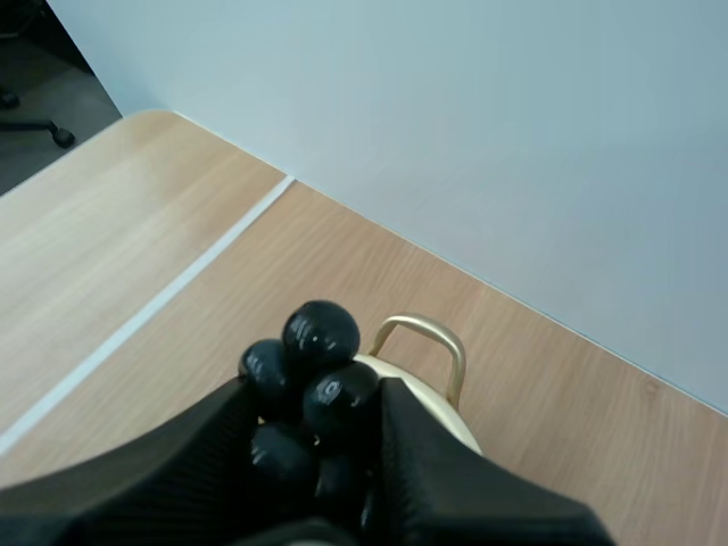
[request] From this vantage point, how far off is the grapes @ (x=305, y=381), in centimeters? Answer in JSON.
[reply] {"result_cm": 12.0}
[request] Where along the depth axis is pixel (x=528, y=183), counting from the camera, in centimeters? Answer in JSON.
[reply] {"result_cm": 24.8}
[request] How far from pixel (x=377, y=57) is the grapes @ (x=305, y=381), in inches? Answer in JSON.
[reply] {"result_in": 8.0}
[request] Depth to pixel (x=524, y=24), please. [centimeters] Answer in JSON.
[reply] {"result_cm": 18.6}
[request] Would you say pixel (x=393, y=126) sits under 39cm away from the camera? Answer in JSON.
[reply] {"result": true}
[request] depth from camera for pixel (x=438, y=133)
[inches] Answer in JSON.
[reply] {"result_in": 10.3}
